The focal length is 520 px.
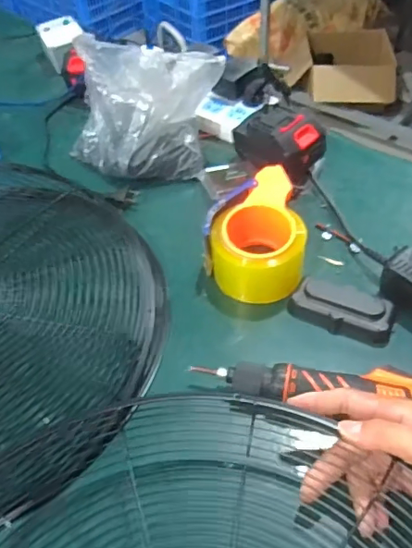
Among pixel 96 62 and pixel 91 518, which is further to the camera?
pixel 96 62

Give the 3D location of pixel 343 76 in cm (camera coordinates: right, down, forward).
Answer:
(49.5, -71.6, 188.7)

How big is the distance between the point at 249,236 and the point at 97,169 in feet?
0.865

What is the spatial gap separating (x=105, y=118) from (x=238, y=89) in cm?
20.5

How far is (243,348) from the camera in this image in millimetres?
546

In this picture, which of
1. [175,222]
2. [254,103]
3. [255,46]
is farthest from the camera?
[255,46]

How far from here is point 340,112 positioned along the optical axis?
2018 mm

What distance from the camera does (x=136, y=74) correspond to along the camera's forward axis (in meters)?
0.690

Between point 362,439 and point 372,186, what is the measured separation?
1.327ft

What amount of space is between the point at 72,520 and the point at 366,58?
2179 millimetres

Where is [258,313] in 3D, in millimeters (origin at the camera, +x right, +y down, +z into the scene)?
(58, 44, 575)

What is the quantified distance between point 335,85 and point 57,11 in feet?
4.362

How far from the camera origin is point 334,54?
2138 mm

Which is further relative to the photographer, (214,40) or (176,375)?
(214,40)

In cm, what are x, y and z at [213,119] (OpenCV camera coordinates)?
(1.1, -22.9, 76.8)

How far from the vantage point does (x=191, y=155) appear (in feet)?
2.343

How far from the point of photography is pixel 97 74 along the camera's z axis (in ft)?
2.277

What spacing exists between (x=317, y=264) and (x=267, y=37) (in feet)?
5.477

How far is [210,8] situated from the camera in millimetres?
2196

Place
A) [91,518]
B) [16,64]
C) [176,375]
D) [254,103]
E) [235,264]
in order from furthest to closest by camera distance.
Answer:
[16,64], [254,103], [235,264], [176,375], [91,518]

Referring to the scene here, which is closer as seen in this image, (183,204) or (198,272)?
(198,272)

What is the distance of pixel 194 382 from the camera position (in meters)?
0.518

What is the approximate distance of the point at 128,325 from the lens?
554mm
